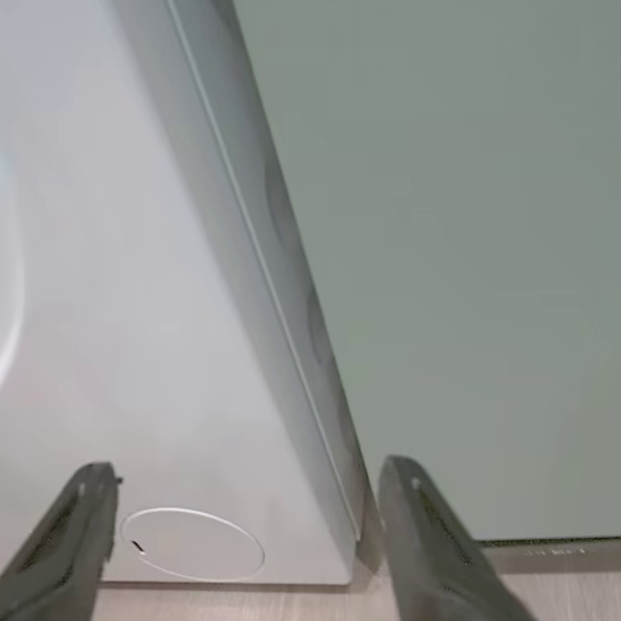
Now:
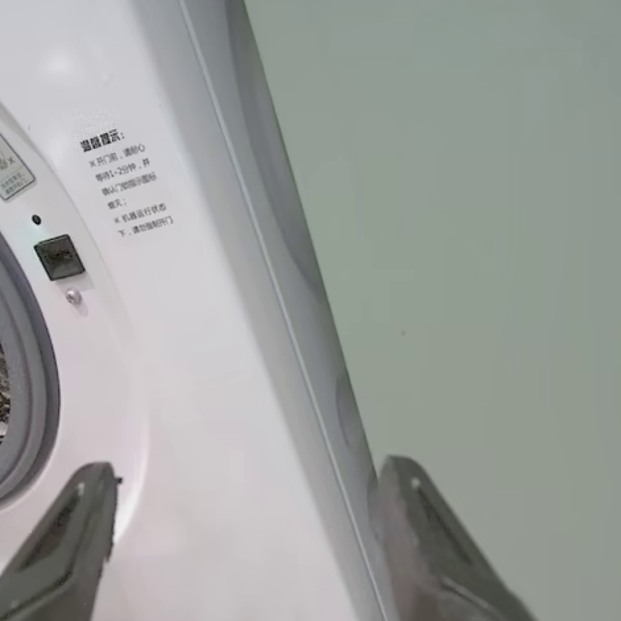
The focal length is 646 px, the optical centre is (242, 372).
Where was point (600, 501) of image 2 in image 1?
[584, 292]
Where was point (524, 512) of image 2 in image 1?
[490, 310]
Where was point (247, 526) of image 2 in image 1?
[158, 345]
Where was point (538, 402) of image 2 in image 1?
[518, 154]
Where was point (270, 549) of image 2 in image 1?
[189, 371]
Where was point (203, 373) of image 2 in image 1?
[77, 131]
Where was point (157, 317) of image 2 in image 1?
[2, 43]
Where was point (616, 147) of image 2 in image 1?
out of view
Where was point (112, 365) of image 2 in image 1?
out of view
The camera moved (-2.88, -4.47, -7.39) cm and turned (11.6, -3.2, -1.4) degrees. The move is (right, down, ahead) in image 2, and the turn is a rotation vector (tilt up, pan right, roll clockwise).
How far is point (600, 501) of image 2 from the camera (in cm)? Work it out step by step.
Match in image 1: (584, 292)
Lens distortion: small
Without the rotation = (584, 292) rotated by (-11.6, 3.2, 1.4) degrees = (631, 432)
Parallax in y = 432 - 501 = -69 px
Pixels from centre = 432 - 372 = 60 px
Depth = (focal length · move down - pixels from centre · move ahead) / parallax = (646 · (-4.47) - 60 · (-7.39)) / (-69) = (-2887.62 - (-443.4)) / (-69) = -2444.22 / (-69) = 35.4 cm
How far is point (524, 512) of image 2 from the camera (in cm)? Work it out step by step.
Match in image 1: (490, 310)
Lens distortion: small
Without the rotation = (490, 310) rotated by (-11.6, 3.2, 1.4) degrees = (533, 448)
Parallax in y = 448 - 512 = -64 px
Pixels from centre = 448 - 372 = 76 px
Depth = (focal length · move down - pixels from centre · move ahead) / parallax = (646 · (-4.47) - 76 · (-7.39)) / (-64) = (-2887.62 - (-561.64)) / (-64) = -2325.98 / (-64) = 36.3 cm
